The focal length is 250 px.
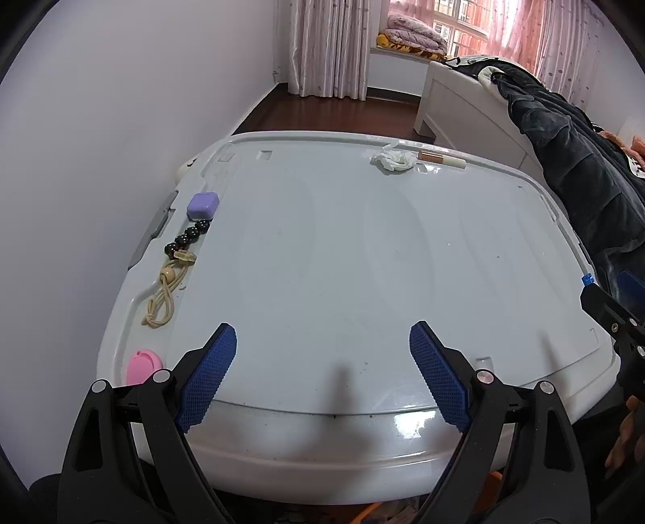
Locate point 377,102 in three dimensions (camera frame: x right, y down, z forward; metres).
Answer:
(0.426, -1.253, 1.632)

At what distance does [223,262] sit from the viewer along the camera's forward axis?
214 mm

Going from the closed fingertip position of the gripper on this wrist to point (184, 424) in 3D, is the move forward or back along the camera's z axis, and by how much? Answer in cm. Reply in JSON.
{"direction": "back", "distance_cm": 7.6}

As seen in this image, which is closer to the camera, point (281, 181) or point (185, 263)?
point (185, 263)

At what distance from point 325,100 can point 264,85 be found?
1.699ft

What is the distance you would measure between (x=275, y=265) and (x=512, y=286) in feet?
0.819

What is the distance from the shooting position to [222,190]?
0.908 ft

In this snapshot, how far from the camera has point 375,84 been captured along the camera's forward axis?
5.058ft

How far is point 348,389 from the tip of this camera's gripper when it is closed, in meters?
0.062

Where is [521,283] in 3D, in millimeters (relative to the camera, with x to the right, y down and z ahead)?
(225, 24, 217)

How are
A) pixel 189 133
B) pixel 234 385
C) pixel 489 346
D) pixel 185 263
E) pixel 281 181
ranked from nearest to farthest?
pixel 234 385 < pixel 489 346 < pixel 185 263 < pixel 281 181 < pixel 189 133

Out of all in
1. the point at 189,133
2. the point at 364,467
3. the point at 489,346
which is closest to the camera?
the point at 364,467

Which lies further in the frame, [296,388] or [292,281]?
[292,281]

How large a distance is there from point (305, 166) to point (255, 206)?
0.098 meters

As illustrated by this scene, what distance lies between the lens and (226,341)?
0.098 meters

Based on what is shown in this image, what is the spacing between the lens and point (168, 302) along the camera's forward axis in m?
0.184

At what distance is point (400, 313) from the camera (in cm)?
19.3

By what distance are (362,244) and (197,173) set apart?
0.240 meters

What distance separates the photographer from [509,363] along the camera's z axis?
0.162 metres

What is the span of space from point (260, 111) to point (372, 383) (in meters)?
1.512

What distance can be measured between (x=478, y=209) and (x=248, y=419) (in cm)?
35.1

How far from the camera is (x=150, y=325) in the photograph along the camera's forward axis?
17.0cm

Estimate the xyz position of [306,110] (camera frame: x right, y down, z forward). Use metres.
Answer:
(-0.113, -0.995, 1.417)

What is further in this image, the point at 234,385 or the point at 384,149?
the point at 384,149

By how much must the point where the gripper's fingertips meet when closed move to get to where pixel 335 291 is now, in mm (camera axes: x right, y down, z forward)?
(10, -10, 73)

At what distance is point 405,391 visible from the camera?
154mm

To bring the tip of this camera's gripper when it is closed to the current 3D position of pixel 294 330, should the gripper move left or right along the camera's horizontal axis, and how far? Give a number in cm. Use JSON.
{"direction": "left", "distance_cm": 2.1}
